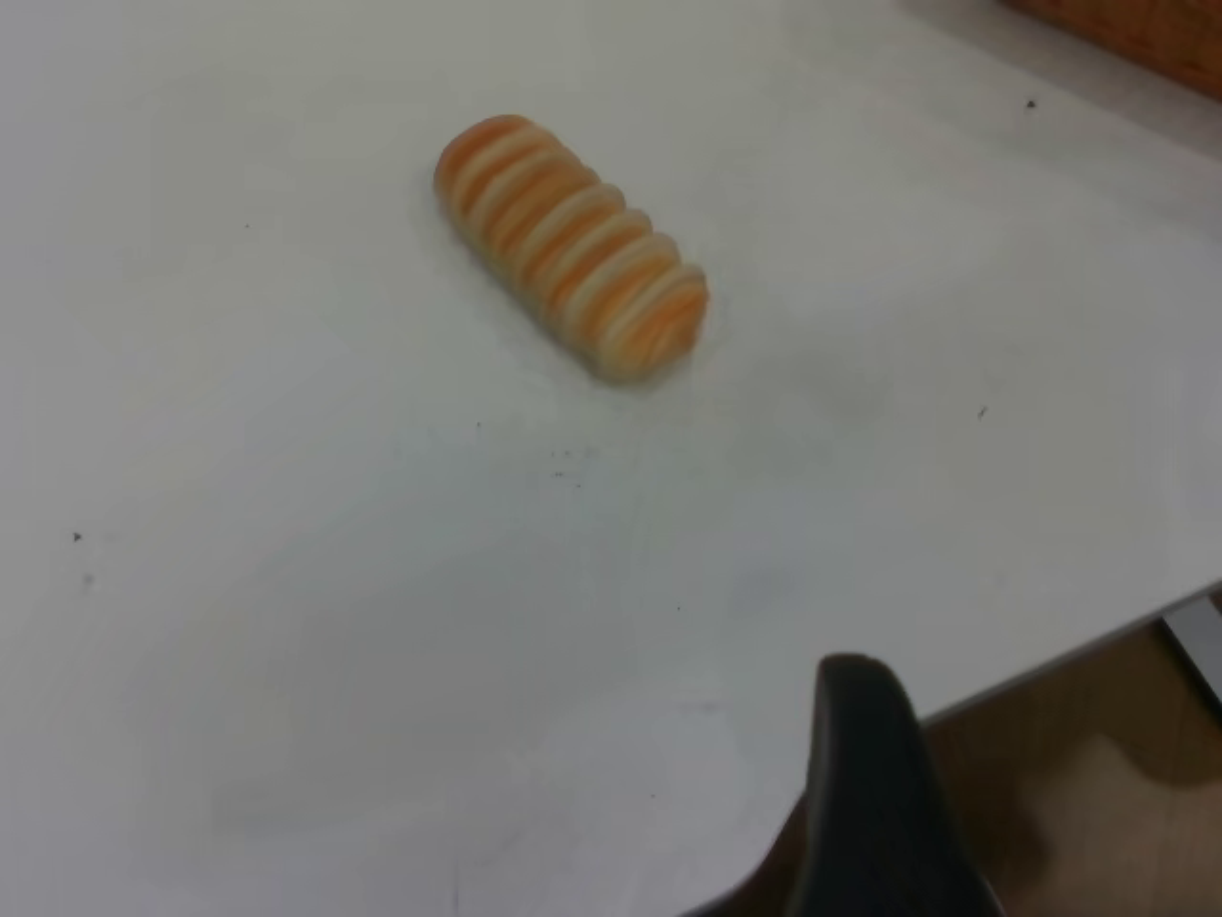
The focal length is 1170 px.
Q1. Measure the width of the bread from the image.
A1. 5.9 cm

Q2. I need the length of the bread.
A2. 13.0 cm

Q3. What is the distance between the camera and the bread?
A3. 45.9 cm

